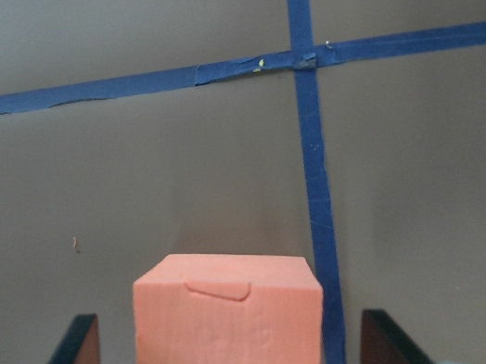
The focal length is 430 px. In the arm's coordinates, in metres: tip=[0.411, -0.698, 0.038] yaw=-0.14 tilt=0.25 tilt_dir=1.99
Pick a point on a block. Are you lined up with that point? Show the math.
Block: at (228, 329)
Where the gripper would land: (226, 322)
Error right in the image ≈ 0.002 m
Error up in the image ≈ 0.004 m
Image right, in the arm's axes = (cos(yaw), sin(yaw)) = (cos(-0.14), sin(-0.14)) = (0.990, -0.140)
Image up, in the arm's axes = (-sin(yaw), cos(yaw)) = (0.140, 0.990)
Move = error right * image right + error up * image up = 0.002 * (0.990, -0.140) + 0.004 * (0.140, 0.990) = (0.003, 0.004) m
New position = tip + move = (0.411, -0.698) + (0.003, 0.004) = (0.414, -0.694) m
Length of the move = sqrt(0.003^2 + 0.004^2) = 0.005 m
Lined up (within 0.02 m)? 0.005 < 0.02, so yes
